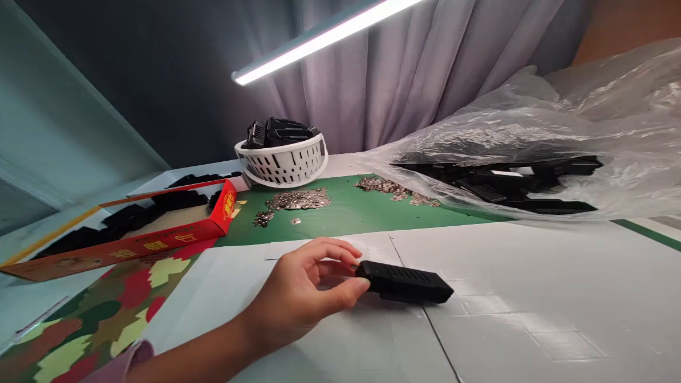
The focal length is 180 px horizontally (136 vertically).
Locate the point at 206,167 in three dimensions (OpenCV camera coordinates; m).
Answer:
(-0.373, -0.088, 0.464)

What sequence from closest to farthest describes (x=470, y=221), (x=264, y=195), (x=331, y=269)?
(x=331, y=269)
(x=470, y=221)
(x=264, y=195)

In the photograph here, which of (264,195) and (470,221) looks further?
(264,195)

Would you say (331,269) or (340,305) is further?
(331,269)

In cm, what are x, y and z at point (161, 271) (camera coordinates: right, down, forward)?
(-21.8, 12.9, 20.3)

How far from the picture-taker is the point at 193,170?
46.2cm

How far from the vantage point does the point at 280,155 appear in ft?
1.011

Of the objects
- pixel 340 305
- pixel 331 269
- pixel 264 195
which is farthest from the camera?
pixel 264 195

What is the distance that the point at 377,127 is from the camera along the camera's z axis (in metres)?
0.484

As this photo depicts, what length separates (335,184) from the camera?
36.5cm

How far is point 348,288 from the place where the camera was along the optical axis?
0.122 m

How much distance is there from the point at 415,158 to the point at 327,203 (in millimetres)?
186

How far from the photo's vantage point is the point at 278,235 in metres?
0.244

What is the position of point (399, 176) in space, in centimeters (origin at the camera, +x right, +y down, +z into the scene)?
(9.8, -3.4, 31.0)

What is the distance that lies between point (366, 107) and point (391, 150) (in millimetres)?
211

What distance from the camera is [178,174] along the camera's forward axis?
446 mm

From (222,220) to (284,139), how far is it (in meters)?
0.198

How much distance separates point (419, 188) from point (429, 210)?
0.153 ft

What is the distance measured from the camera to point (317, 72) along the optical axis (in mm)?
348

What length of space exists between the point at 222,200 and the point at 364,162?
0.859 feet

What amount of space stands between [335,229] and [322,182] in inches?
6.84

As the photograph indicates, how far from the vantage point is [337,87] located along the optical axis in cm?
39.6

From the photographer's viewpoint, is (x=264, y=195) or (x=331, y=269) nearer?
(x=331, y=269)
